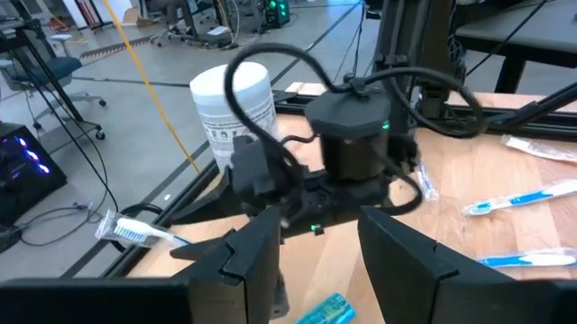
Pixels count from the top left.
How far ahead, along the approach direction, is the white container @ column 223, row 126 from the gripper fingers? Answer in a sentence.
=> The forward distance from the fingertips along the tool axis to the white container @ column 223, row 126 is 277 mm.
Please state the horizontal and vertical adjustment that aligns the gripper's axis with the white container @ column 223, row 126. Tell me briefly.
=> Shift 99 mm left and 27 mm down.
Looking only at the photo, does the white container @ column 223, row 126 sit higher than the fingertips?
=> Yes.
